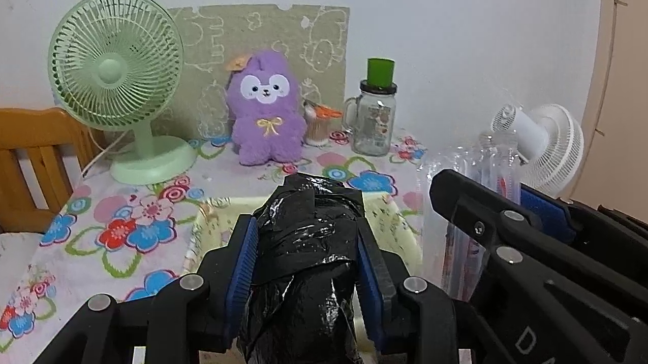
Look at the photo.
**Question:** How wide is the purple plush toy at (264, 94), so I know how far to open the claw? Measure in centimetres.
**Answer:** 12.3 cm

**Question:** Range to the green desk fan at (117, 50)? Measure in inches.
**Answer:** 14.2 in

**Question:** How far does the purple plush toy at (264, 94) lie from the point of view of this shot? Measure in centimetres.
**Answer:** 56.1 cm

